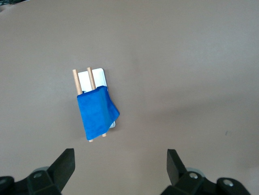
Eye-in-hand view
Question: How far apart sideways are the gripper tips and the towel at (95, 113), and in what direction?
Answer: 108 mm left

Question: At what distance from the camera does the towel at (95, 113) appear?
Answer: around 523 mm

